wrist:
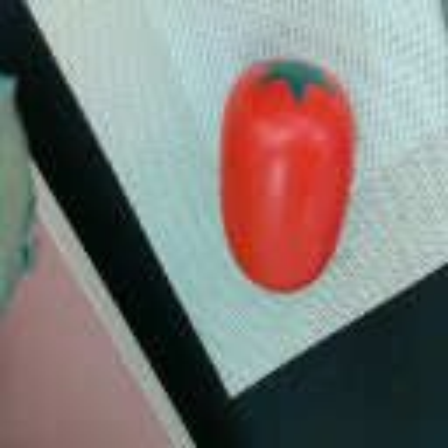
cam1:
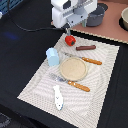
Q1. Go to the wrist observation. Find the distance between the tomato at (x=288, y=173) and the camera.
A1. 132 millimetres

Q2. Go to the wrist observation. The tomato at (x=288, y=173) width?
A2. 42 millimetres

